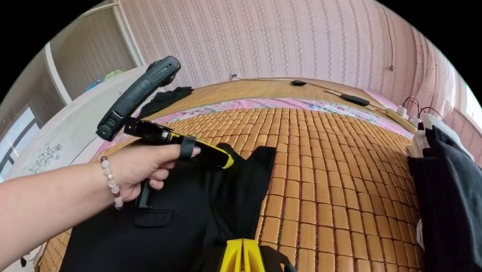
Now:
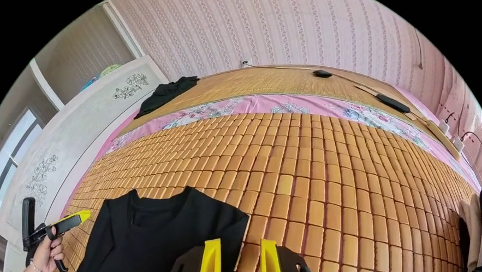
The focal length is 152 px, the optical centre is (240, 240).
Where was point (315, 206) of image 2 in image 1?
[281, 145]
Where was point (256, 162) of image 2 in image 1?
[243, 131]
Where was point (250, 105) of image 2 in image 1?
[238, 104]
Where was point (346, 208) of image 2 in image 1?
[301, 146]
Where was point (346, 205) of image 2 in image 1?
[301, 145]
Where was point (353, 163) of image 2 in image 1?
[309, 129]
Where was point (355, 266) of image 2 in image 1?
[310, 168]
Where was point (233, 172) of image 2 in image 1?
[227, 136]
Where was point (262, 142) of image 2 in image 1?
[246, 123]
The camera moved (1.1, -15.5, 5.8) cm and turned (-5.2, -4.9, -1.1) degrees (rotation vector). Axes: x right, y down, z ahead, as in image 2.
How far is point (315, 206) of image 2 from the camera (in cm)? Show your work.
In image 1: (281, 145)
Lens distortion: too large to triangulate
Estimated depth ~ 16.5 cm
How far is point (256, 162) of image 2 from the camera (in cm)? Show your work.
In image 1: (243, 131)
Lens distortion: too large to triangulate
Estimated depth ~ 21.4 cm
